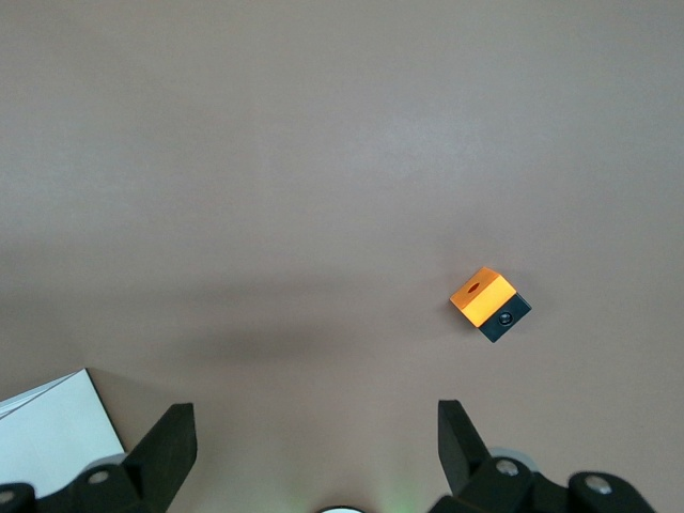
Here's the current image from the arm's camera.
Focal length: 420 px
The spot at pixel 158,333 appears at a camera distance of 0.655 m.
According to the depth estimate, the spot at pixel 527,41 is 0.577 m from the camera.
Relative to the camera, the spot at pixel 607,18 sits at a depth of 0.569 m.
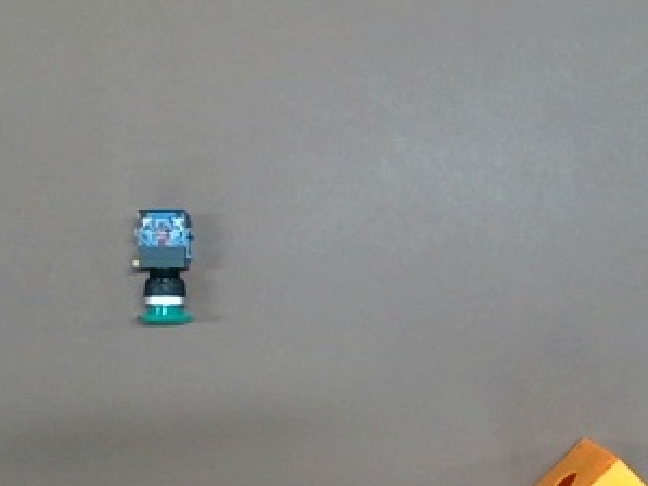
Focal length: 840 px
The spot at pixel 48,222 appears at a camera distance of 0.612 m.
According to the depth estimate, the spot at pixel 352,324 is 0.609 m from the camera.
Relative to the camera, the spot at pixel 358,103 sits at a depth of 0.613 m.
